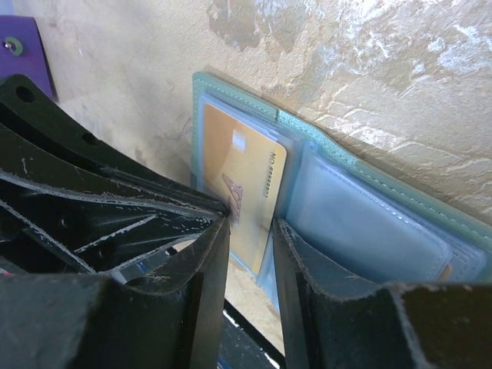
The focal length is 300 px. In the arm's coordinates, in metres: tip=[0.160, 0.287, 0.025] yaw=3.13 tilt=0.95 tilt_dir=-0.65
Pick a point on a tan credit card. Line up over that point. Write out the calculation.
Tan credit card: at (246, 185)
Going straight down, the gripper lands at: (260, 220)
Gap right in the image ≈ -0.008 m
Gap up in the image ≈ 0.018 m
Image right, in the arm's axes = (cos(yaw), sin(yaw)) = (cos(3.13), sin(3.13)) = (-1.000, 0.012)
Image up, in the arm's axes = (-sin(yaw), cos(yaw)) = (-0.012, -1.000)
Move = gap right · image right + gap up · image up = -0.008 · (-1.000, 0.012) + 0.018 · (-0.012, -1.000) = (0.008, -0.018) m
Target = tip + move = (0.160, 0.287) + (0.008, -0.018) = (0.168, 0.269) m
Distance to move = √(0.008² + (-0.018)²) = 0.01970 m
Lined up before the move (within 0.02 m)? 0.01970 < 0.02, so yes
